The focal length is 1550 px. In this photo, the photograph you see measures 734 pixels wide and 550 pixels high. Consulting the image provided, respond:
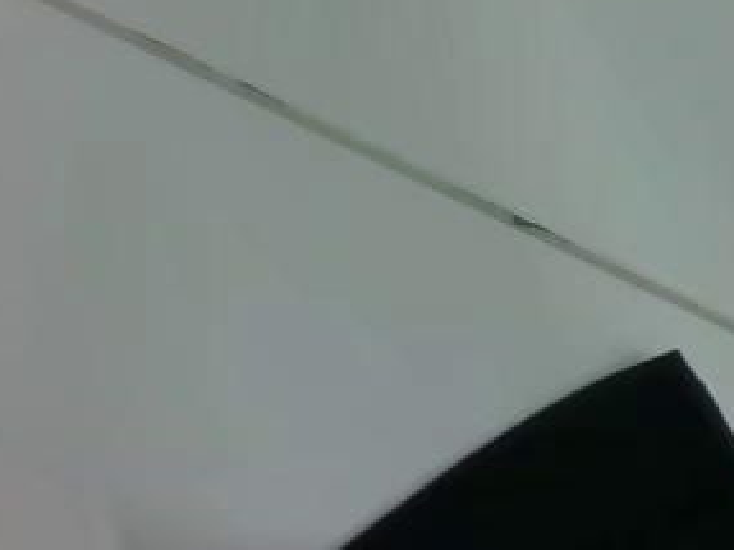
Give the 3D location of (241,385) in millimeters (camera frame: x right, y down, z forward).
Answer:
(-24, 21, 299)

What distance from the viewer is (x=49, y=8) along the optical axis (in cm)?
31.6

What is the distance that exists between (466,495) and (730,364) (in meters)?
0.20

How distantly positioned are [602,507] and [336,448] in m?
0.08

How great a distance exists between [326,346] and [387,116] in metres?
0.10

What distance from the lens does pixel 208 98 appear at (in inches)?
13.50

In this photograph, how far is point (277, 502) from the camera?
11.34 inches

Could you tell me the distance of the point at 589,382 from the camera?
0.42 metres

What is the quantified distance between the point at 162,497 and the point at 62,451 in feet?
0.07

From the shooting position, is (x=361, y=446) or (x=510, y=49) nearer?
(x=361, y=446)

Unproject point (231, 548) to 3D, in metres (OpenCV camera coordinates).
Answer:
(-0.023, 0.047, 0.271)

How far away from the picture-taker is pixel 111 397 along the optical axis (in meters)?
0.27

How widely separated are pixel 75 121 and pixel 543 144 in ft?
0.69

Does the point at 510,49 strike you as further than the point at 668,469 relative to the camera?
Yes

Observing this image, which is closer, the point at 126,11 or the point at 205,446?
the point at 205,446

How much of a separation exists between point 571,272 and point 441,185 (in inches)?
2.22

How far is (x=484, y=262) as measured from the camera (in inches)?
15.95

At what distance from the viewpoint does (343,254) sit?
1.156ft

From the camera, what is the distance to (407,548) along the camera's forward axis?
303mm

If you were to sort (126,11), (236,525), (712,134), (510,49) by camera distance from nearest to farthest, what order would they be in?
(236,525) < (126,11) < (510,49) < (712,134)

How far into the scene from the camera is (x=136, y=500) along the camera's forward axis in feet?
0.85

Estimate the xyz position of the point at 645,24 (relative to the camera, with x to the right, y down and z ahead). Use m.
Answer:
(0.114, -0.102, 0.632)

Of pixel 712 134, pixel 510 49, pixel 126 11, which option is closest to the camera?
pixel 126 11
